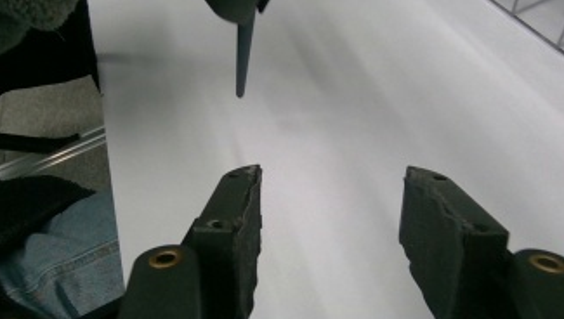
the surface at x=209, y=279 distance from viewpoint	72 mm
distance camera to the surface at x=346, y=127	245 mm
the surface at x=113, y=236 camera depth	342 mm
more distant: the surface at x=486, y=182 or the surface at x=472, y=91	the surface at x=472, y=91
